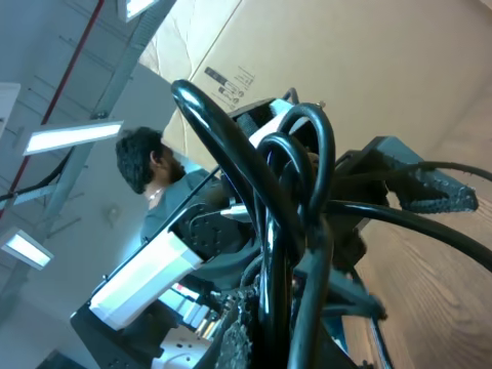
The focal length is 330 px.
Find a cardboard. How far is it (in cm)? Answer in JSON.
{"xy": [391, 59], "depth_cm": 91.0}
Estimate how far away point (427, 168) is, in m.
0.229
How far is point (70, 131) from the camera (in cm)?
270.1
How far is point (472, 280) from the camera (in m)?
0.533
